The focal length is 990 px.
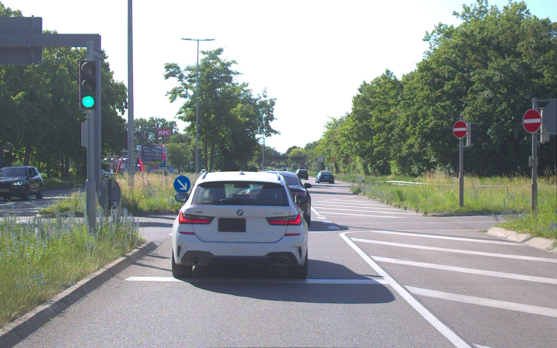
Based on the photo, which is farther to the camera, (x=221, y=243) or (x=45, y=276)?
(x=221, y=243)

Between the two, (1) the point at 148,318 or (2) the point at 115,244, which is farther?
(2) the point at 115,244

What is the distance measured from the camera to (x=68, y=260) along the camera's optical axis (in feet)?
43.0

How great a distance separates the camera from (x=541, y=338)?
912cm

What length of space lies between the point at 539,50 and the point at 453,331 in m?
70.0

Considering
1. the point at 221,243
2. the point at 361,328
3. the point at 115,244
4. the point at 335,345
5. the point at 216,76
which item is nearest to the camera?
the point at 335,345

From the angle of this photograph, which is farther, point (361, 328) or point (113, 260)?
point (113, 260)

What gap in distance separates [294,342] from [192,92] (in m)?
68.9

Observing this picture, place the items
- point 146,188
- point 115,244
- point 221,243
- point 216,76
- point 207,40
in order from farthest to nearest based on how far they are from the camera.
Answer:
point 216,76 → point 207,40 → point 146,188 → point 115,244 → point 221,243

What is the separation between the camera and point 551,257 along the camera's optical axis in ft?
57.3

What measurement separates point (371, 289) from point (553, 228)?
10.5m

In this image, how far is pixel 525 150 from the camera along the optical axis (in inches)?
3099

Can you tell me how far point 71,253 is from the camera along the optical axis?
13439mm

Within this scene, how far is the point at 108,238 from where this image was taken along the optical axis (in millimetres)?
16359

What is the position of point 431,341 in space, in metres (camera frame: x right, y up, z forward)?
(1.37, -1.51, 8.82)

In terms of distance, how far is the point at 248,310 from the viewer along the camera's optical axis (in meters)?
10.6

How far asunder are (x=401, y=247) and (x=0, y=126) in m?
62.8

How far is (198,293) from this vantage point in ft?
39.1

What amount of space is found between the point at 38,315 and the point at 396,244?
11607mm

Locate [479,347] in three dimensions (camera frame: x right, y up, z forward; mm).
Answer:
(1737, -1506, 8516)

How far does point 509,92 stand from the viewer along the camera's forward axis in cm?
7560

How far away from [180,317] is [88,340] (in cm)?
151

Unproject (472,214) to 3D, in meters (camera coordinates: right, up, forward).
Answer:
(6.60, -1.48, 33.45)
